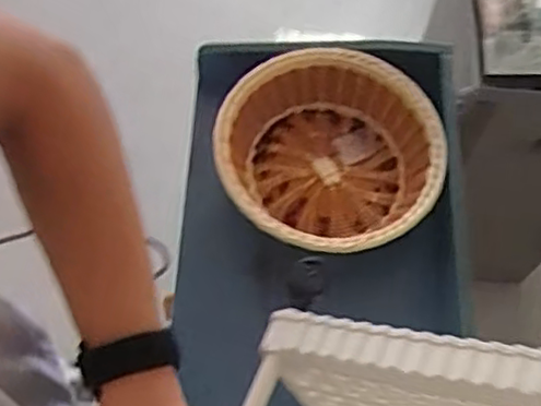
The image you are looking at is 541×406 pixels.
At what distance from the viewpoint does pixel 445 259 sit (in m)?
0.767

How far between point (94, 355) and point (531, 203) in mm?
1051

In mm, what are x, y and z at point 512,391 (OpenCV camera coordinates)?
(141, 110, 428)

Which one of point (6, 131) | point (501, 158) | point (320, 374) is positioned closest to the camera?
point (6, 131)

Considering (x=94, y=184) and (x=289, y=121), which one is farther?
(x=289, y=121)

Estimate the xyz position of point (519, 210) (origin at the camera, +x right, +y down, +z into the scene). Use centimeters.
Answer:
(46.0, 1.3, 134.8)

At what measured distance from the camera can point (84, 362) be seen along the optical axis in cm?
45.2

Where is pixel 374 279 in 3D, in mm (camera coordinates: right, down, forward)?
(115, 85, 814)

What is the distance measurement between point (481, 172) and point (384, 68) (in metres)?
0.504

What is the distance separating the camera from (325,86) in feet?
2.828

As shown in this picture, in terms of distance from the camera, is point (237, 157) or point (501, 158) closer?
point (237, 157)

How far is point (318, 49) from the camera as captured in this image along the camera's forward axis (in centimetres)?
82.3

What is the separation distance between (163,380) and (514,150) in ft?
2.905

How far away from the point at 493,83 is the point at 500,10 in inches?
4.03

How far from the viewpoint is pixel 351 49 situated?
82.0cm

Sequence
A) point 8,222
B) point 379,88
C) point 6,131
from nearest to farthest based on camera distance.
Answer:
1. point 6,131
2. point 8,222
3. point 379,88

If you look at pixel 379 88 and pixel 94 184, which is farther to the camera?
pixel 379 88

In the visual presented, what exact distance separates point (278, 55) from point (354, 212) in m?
0.193

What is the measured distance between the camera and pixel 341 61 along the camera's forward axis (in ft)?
2.731

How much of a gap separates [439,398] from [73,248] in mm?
251

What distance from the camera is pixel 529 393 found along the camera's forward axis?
1.379 feet

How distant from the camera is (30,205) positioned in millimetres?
453

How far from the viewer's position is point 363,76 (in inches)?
32.77
